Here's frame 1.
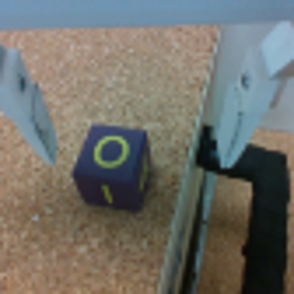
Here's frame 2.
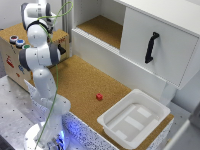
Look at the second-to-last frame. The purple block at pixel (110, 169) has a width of 36 mm.
